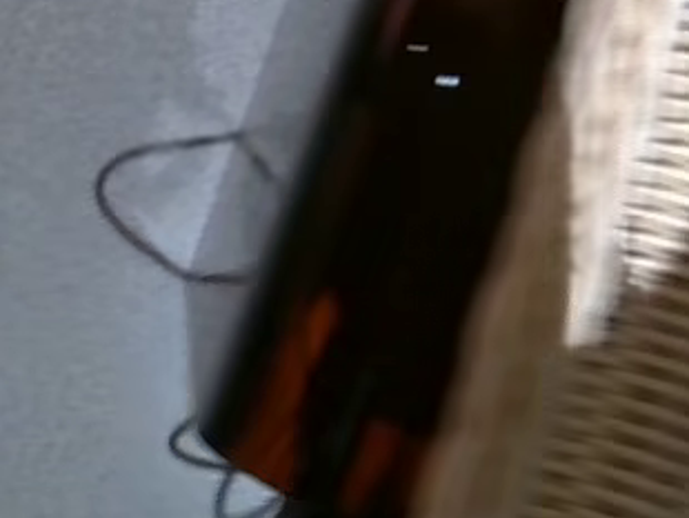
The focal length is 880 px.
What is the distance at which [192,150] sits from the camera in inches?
20.68

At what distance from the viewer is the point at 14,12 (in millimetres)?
495

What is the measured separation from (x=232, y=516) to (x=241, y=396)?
0.364 meters

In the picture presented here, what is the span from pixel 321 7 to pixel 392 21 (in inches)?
13.41

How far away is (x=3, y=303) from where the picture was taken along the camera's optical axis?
52.6 centimetres

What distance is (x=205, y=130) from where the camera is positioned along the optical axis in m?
0.525

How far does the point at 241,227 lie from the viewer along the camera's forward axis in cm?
52.9

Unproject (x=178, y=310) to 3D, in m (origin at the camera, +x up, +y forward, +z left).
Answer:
(-0.031, 0.531, 0.101)

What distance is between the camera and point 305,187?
20.3 centimetres

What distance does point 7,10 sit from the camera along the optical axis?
495mm

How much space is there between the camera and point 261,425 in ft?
0.658

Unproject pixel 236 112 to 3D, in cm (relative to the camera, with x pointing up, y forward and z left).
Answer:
(9.0, 52.6, 6.6)

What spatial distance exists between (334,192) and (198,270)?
343mm

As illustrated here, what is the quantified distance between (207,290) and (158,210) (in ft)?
0.188

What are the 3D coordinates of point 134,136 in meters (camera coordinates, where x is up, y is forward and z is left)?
(0.074, 0.515, 0.127)

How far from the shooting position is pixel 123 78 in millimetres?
505
